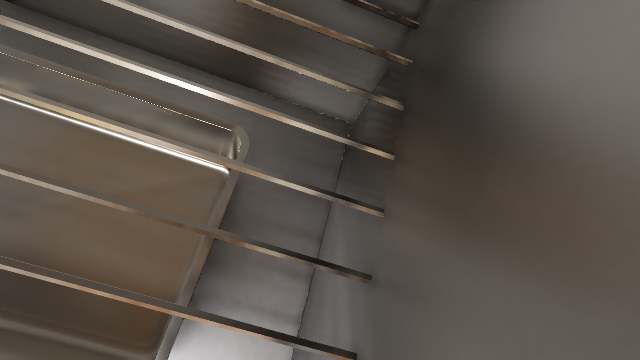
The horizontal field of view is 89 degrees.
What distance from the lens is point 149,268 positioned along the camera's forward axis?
9.33 inches

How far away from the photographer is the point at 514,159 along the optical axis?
74 millimetres

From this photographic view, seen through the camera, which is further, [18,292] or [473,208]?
[18,292]

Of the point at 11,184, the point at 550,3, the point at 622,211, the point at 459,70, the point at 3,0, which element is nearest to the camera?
the point at 622,211

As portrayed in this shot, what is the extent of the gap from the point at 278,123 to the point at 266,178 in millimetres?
170

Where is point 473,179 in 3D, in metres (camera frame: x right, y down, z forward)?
(0.041, 0.000, 0.087)

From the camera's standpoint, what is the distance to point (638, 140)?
4.9 cm

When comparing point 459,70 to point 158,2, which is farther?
point 158,2

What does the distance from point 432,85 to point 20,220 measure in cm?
28.2

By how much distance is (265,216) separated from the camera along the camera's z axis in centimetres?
27.1

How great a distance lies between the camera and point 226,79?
307 millimetres

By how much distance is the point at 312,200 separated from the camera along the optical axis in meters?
0.285

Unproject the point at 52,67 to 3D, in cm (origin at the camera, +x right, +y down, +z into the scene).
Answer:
(-17.4, -7.3, 21.3)

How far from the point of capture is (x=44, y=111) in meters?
0.257

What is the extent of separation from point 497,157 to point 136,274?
244 millimetres

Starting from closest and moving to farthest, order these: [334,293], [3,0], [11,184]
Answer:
[334,293] < [11,184] < [3,0]

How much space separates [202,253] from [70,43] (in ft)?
0.400

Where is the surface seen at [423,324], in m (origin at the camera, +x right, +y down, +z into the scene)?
(0.028, 0.039, 0.088)

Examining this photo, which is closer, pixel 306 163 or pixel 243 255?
pixel 243 255

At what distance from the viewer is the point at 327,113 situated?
0.317 meters

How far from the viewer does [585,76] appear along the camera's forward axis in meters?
0.062

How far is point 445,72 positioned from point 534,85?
59 millimetres
